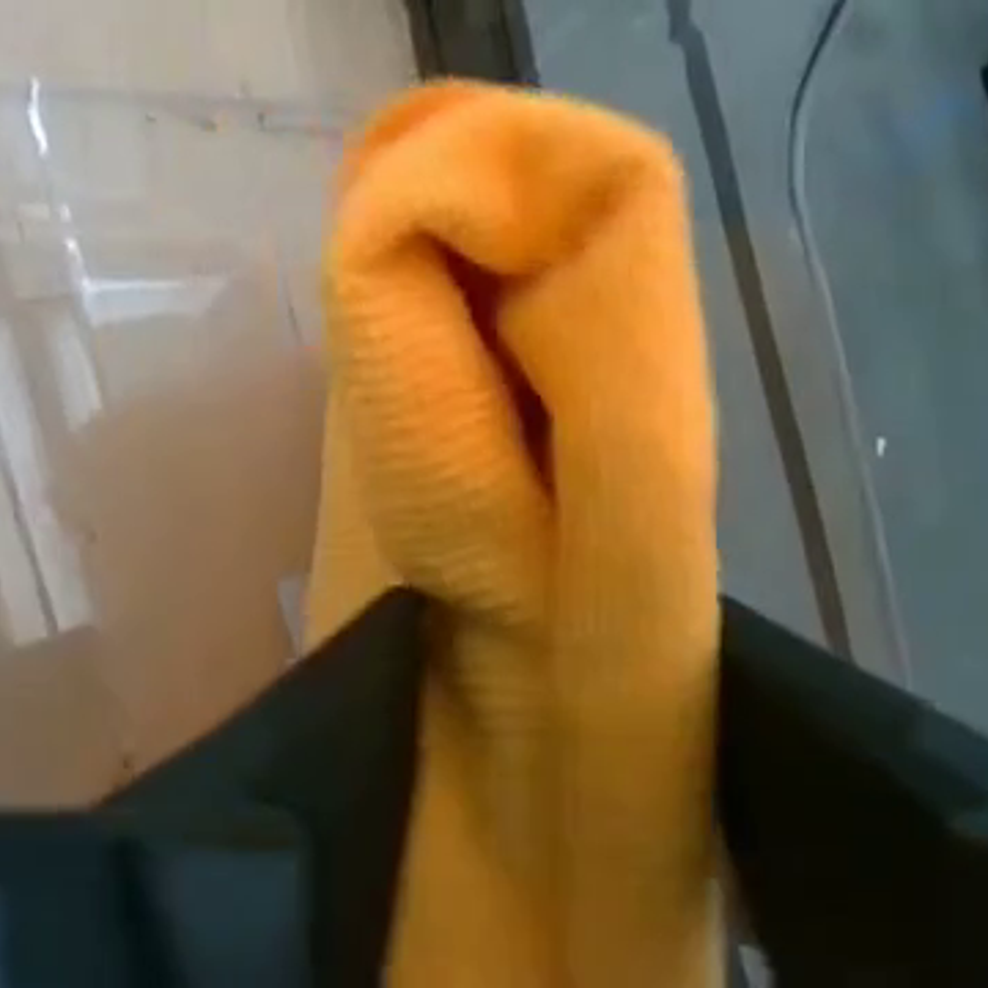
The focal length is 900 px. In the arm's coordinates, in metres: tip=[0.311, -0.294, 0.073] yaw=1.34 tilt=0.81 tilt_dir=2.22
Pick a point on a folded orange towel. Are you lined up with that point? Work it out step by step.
Folded orange towel: at (520, 413)
Where the gripper would land if lowered straight down: (270, 667)
Offset right in the picture ≈ -0.018 m (as if seen from straight overhead; perspective puts the point's pixel right of the landing spot)
Offset up in the picture ≈ 0.021 m
Picture right, in the arm's axes = (cos(yaw), sin(yaw)) = (cos(1.34), sin(1.34)) = (0.229, 0.973)
Picture up, in the arm's axes = (-sin(yaw), cos(yaw)) = (-0.973, 0.229)
Move = offset right × picture right + offset up × picture up = -0.018 × (0.229, 0.973) + 0.021 × (-0.973, 0.229) = (-0.025, -0.013) m
Target = tip + move = (0.311, -0.294) + (-0.025, -0.013) = (0.286, -0.307) m
Length of the move = √((-0.025)² + (-0.013)²) = 0.028 m
Lined up (within 0.02 m)? 0.028 ≥ 0.02, so no
